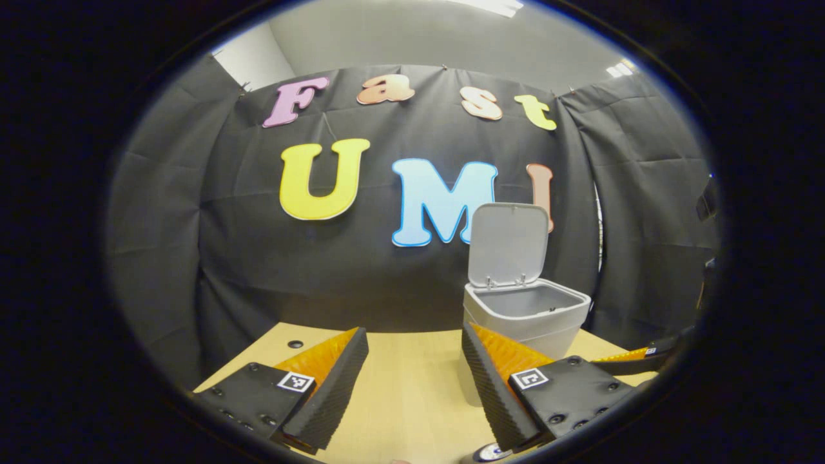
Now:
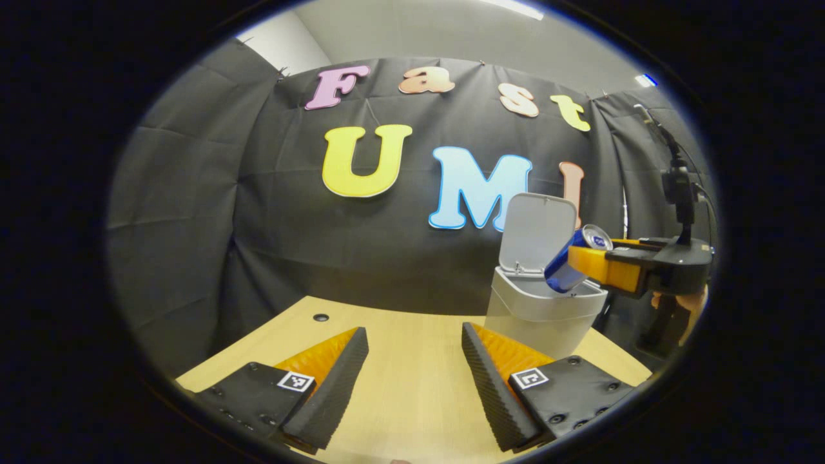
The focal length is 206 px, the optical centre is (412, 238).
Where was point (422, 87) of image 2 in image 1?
[381, 96]
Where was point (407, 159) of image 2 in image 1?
[366, 175]
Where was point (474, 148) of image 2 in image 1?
[435, 158]
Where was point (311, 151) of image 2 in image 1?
[268, 172]
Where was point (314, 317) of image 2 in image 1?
[289, 344]
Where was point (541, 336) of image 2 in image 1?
hidden
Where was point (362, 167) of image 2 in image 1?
[319, 187]
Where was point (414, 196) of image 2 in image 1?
[376, 215]
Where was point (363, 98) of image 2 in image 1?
[321, 113]
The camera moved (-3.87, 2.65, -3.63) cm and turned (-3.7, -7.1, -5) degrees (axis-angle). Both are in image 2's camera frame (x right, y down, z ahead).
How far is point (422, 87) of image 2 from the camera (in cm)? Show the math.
In image 1: (381, 96)
Lens distortion: too large to triangulate
Estimated depth: about 72.6 cm
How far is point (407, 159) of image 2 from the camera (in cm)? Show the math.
In image 1: (366, 175)
Lens distortion: too large to triangulate
Estimated depth: about 74.0 cm
